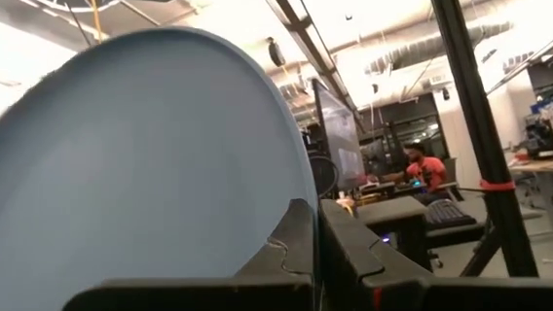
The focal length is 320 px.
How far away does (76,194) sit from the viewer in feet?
0.601

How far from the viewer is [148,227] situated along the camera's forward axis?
0.161 m

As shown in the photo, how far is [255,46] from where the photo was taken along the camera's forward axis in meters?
4.127

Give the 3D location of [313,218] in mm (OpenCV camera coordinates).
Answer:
(10, 18, 89)

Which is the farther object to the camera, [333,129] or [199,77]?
[333,129]

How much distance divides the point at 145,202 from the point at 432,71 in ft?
17.778

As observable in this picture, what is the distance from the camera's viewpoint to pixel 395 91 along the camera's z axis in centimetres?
493.5

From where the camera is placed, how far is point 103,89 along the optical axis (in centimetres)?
19.3

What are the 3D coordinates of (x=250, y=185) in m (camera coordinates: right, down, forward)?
(-0.011, 0.013, 0.140)

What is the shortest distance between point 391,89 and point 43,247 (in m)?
5.249

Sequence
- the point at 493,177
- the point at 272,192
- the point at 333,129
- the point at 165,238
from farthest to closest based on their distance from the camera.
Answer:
the point at 333,129 > the point at 493,177 > the point at 165,238 > the point at 272,192

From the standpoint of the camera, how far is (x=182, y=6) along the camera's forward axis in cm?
325.2

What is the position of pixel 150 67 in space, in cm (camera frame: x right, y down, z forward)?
(-7.1, -5.0, 18.2)

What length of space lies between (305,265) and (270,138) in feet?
0.266

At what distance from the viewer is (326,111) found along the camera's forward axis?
1197mm

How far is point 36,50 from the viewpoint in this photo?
2.980 metres

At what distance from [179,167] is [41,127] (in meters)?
0.104

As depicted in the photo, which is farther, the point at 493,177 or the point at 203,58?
the point at 493,177

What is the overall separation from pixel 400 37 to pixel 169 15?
284.7 centimetres

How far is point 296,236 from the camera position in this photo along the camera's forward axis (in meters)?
0.075

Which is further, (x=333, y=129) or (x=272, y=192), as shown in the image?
(x=333, y=129)

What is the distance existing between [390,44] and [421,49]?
1.356 ft

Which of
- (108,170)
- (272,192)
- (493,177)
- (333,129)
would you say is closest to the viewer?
(272,192)
